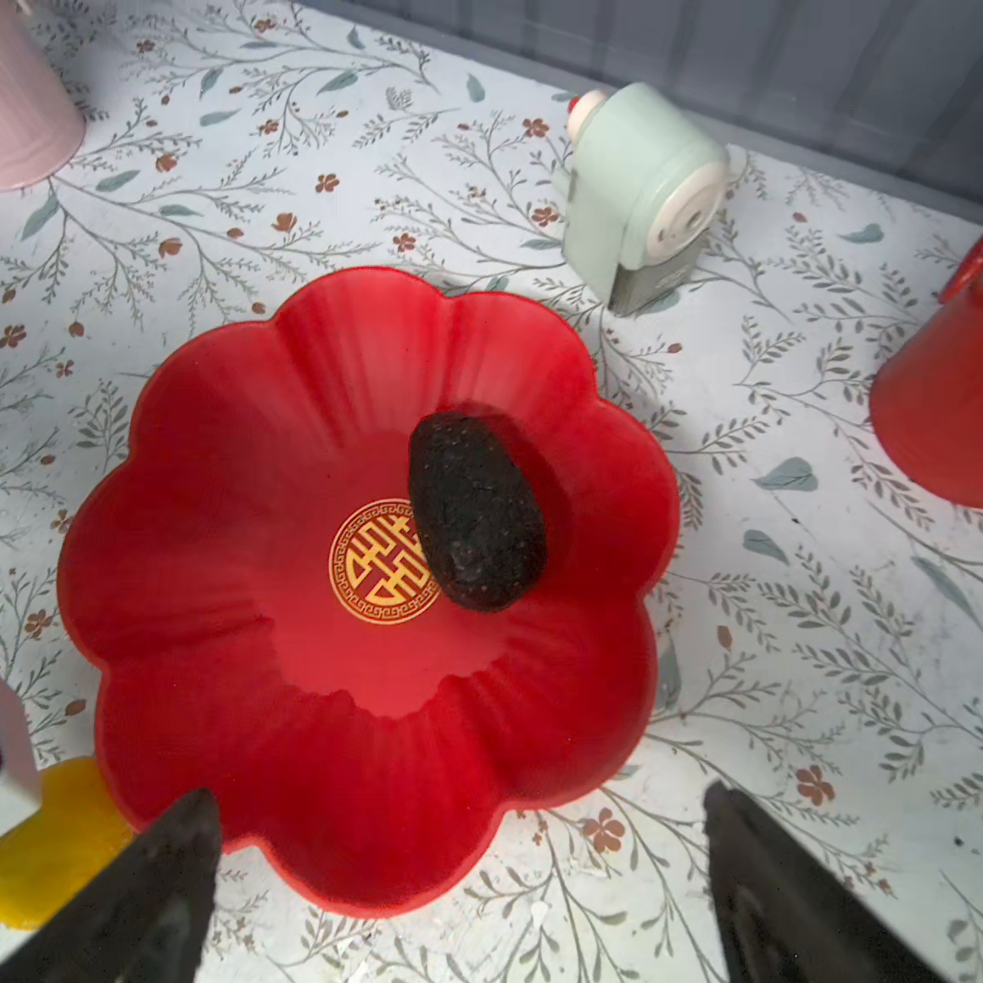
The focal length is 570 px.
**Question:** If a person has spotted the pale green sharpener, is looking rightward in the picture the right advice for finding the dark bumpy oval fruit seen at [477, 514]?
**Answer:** No.

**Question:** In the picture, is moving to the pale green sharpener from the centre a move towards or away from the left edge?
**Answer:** Away from.

